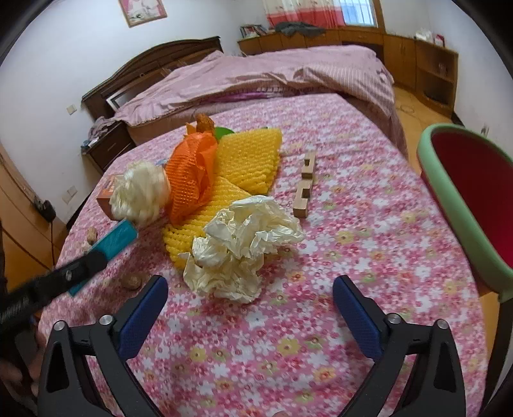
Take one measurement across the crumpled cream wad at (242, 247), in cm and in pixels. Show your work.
Real span ~ 7.9 cm
Edge pixels: (200, 295), (280, 205)
Span in pixels = sqrt((280 - 200)**2 + (295 - 205)**2) = 120 px
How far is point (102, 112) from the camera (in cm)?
130.1
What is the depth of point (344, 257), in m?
0.127
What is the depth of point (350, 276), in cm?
11.6
